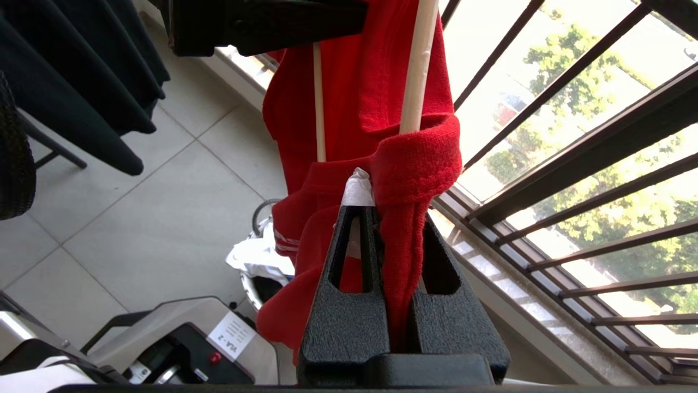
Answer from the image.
Comparing the point at [46, 347] with the point at [277, 281], the nearer to the camera is the point at [46, 347].
The range from the camera to the point at [34, 363] is forty-one centimetres.
Judging by eye, the point at [62, 361] is forty-four centimetres from the camera.
In the real scene, the point at [62, 361] and the point at [277, 281] are separated by sixty-one centimetres, point to point.
